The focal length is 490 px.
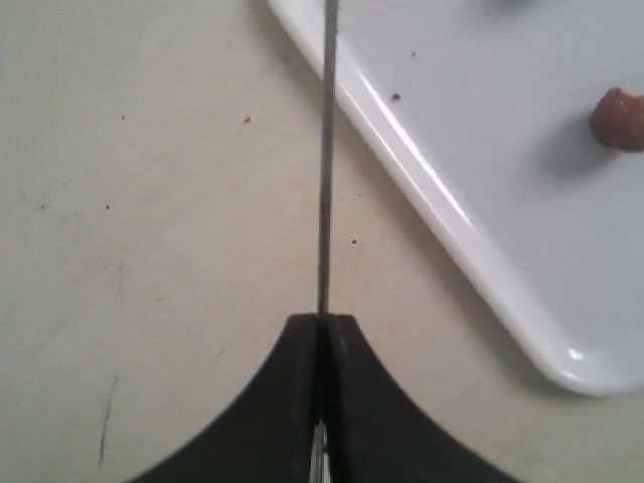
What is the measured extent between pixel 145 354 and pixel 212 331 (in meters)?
0.047

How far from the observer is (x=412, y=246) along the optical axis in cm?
23.9

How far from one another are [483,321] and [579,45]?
12.7 cm

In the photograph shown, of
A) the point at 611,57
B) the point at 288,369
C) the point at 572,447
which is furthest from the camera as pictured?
the point at 572,447

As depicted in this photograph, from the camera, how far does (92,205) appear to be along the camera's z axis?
0.931 feet

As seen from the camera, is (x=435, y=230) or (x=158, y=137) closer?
(x=435, y=230)

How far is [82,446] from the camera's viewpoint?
0.315 meters

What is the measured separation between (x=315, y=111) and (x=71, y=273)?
17.6 centimetres

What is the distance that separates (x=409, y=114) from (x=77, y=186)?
0.190 meters

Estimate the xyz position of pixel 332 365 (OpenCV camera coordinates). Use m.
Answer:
(0.002, 0.028, 0.095)

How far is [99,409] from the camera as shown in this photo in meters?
0.306

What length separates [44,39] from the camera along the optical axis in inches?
10.81

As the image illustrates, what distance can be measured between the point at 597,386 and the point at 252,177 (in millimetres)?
188

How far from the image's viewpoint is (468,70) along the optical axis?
21.8 cm

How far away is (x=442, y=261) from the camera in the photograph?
237 millimetres

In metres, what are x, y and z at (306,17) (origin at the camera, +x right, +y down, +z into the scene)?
(-0.006, -0.092, 0.228)

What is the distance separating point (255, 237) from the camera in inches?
10.26

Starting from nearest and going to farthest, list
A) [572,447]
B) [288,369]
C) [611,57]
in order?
[288,369], [611,57], [572,447]

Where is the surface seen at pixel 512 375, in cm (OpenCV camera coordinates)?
(9.2, 7.5, 23.8)

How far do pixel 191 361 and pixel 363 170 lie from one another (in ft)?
0.485

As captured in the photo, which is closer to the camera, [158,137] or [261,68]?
[261,68]

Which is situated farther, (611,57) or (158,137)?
(158,137)

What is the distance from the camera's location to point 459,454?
66 millimetres
